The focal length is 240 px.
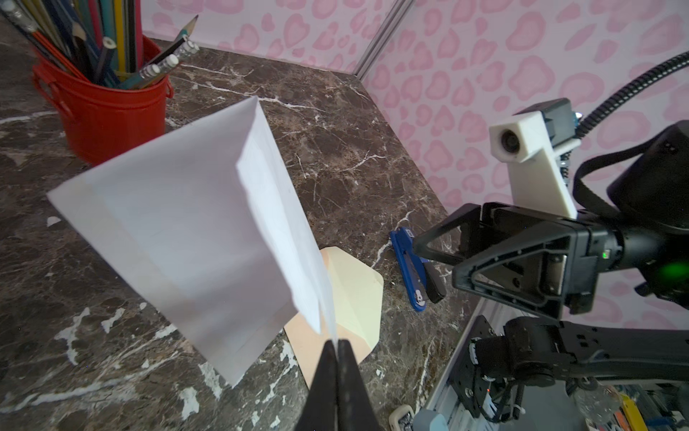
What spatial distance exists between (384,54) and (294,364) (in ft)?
2.751

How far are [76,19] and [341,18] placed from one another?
1.952 feet

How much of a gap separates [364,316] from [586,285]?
269 millimetres

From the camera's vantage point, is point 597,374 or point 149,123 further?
point 597,374

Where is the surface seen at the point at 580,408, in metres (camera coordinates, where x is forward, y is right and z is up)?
(0.579, 0.591, -0.434)

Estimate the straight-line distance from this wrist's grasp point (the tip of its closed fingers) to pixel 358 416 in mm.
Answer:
36

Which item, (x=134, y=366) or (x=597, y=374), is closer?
(x=134, y=366)

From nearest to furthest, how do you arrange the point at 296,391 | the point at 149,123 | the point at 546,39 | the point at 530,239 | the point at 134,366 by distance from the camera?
the point at 530,239
the point at 134,366
the point at 149,123
the point at 296,391
the point at 546,39

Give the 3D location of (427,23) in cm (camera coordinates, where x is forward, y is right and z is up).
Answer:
(67.7, 25.9, 50.3)

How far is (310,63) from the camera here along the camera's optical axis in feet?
2.288

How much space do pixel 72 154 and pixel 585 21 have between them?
893 mm

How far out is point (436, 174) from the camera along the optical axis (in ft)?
2.505

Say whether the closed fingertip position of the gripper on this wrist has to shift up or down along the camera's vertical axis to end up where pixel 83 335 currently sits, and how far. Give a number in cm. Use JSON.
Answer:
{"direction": "down", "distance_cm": 5.0}

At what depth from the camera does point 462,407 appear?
0.407 m

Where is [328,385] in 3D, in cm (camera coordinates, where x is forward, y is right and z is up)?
(6.9, -0.2, -4.5)

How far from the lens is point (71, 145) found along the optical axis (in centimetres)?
26.6

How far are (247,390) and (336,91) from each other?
2.151 feet

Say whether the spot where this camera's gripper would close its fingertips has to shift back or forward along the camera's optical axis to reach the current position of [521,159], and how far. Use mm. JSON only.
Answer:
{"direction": "forward", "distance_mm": 97}

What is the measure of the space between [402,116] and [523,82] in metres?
0.312

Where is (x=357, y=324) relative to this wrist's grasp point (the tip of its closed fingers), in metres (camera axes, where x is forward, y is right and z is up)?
(0.277, 0.036, -0.107)

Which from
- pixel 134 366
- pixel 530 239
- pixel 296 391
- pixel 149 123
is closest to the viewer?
pixel 530 239

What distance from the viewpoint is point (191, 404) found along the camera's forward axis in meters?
0.232

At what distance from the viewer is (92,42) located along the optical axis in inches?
8.00

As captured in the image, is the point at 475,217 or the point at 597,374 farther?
the point at 597,374

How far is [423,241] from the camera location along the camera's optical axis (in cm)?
23.7

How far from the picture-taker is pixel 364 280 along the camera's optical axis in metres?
0.406

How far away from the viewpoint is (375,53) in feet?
2.535
